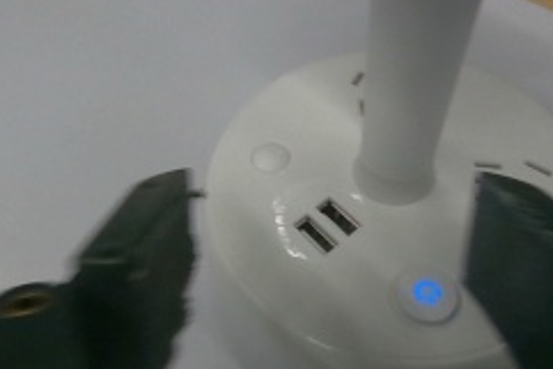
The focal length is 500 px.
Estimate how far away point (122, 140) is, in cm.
20.6
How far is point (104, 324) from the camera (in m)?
0.071
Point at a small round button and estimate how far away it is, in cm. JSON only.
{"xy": [425, 289], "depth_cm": 12.6}
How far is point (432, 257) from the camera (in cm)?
13.2
